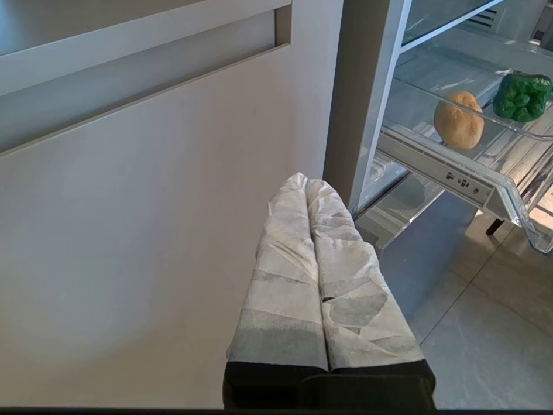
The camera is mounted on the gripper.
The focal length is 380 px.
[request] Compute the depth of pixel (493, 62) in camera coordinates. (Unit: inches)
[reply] 31.0 inches.
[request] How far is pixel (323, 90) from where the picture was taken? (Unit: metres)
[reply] 0.401 metres.
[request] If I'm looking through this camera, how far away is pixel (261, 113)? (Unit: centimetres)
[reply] 34.5 centimetres.
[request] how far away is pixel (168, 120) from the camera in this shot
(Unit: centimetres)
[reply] 27.8 centimetres.
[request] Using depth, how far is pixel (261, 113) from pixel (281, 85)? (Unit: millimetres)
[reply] 32 millimetres.
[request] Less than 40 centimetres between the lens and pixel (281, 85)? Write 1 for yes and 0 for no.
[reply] 1
